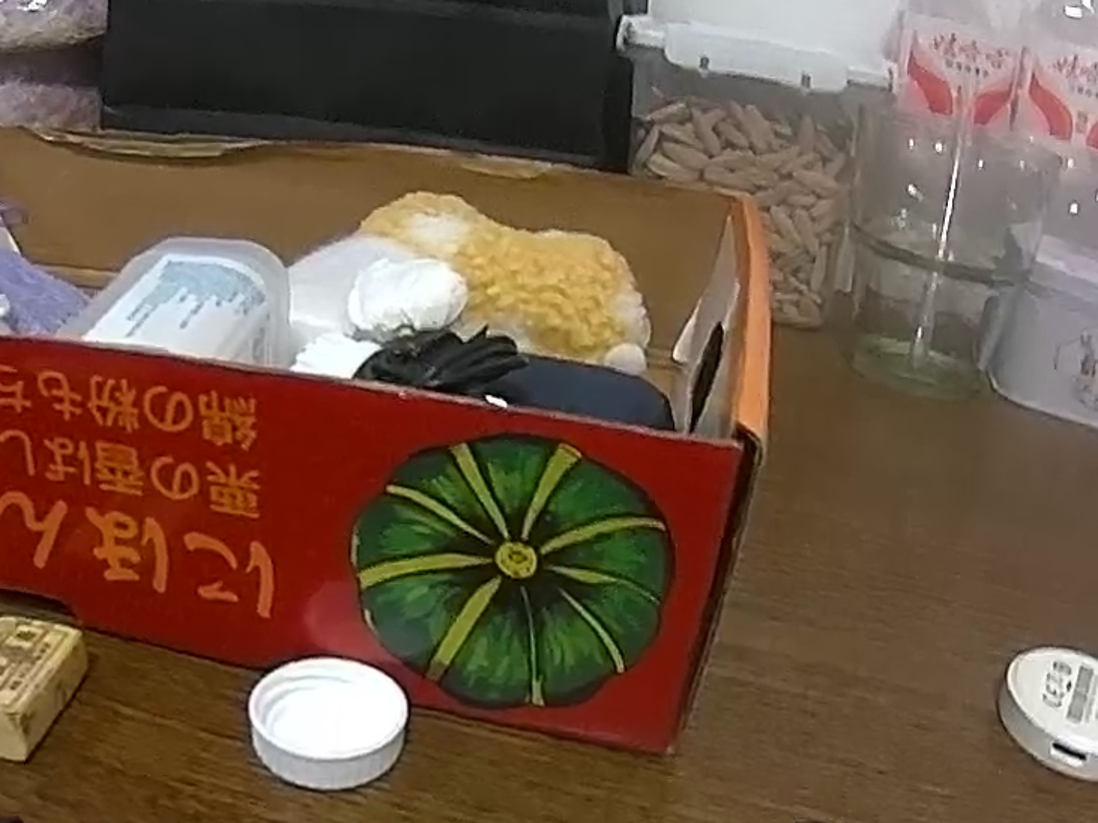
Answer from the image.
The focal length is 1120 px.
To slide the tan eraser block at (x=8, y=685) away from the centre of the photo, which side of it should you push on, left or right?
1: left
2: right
2: right
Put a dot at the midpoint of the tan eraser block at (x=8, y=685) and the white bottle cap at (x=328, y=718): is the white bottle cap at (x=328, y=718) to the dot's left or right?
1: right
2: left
1: right
